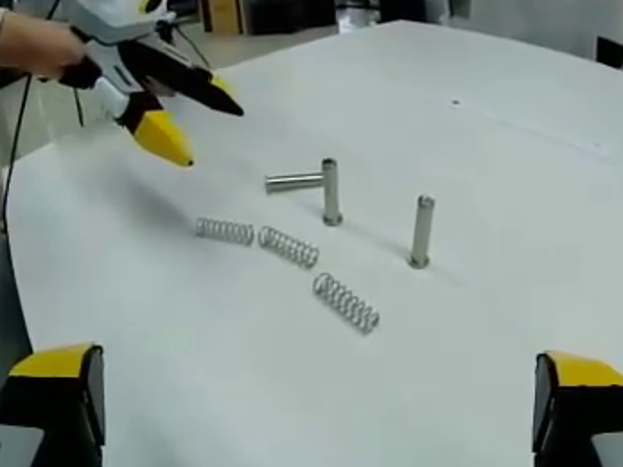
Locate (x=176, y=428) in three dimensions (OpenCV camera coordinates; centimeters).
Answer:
(-7.6, 11.4, 19.0)

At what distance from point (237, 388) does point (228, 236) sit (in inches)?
5.59

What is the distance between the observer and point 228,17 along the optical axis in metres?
4.44

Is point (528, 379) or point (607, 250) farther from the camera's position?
point (607, 250)

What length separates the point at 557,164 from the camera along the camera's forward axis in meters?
0.37

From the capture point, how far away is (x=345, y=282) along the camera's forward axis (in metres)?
0.27

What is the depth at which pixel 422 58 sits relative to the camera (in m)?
0.71

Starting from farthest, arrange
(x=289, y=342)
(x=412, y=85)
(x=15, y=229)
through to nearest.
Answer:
(x=412, y=85), (x=15, y=229), (x=289, y=342)

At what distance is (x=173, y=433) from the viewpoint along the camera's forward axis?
0.19 meters

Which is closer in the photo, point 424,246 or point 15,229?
point 424,246

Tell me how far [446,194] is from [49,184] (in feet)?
1.59

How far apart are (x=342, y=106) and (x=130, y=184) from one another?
12.07 inches

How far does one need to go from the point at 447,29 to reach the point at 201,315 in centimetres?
109.6

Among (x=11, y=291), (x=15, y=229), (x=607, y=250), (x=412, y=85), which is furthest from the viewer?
(x=412, y=85)

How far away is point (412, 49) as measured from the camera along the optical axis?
0.77m

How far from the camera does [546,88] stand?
556 millimetres

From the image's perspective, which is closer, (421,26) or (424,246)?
(424,246)

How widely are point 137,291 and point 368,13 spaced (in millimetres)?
5430

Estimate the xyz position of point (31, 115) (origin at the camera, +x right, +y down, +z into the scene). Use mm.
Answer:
(-2604, -1003, 2697)

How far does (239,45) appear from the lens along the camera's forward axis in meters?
4.05

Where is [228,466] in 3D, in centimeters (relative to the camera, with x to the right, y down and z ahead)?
(-4.3, 12.6, 17.3)

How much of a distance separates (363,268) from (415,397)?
0.357 ft

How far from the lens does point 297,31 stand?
4.50 m
